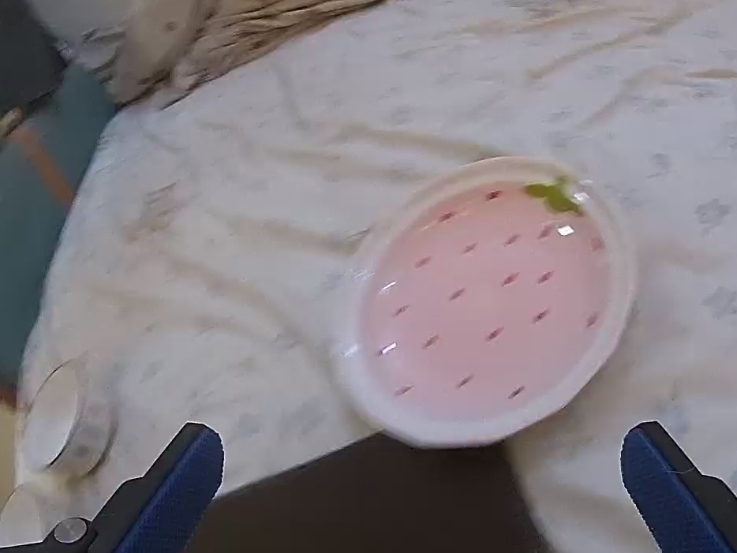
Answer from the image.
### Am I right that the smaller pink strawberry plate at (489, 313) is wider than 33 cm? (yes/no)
No

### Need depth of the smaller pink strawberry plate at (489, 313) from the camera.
30.2 cm

